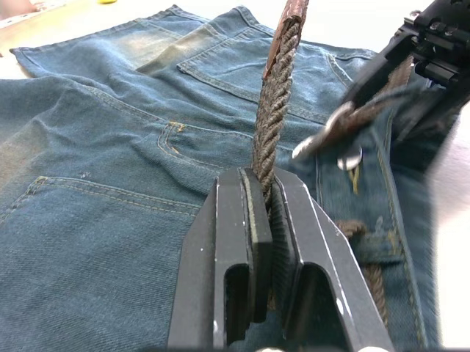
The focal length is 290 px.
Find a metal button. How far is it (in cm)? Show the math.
Location: (351, 158)
Edge pixels: (340, 169), (361, 149)
Apparent size = √((361 − 340)² + (169 − 149)²) = 29 px
Actual size ≈ 1.9 cm
Distance from the camera = focal length × actual size / apparent size = 290 × 1.9 / 29 = 19.0 cm
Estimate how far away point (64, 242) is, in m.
0.183
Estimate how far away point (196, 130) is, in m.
0.250
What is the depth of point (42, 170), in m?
0.232
